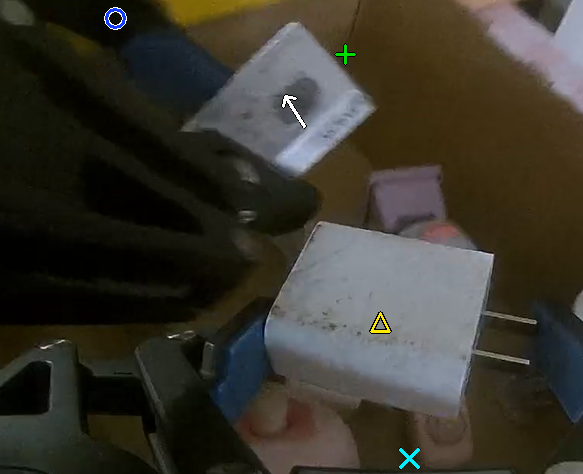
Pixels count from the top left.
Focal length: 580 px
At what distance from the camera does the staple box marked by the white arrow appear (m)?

0.154

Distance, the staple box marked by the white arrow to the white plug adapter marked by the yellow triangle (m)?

0.067

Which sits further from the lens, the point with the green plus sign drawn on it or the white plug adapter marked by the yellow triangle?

point with the green plus sign drawn on it

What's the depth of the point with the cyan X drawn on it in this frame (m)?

0.217

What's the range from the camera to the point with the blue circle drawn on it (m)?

0.131

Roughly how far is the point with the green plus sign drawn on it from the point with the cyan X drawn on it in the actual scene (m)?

0.195

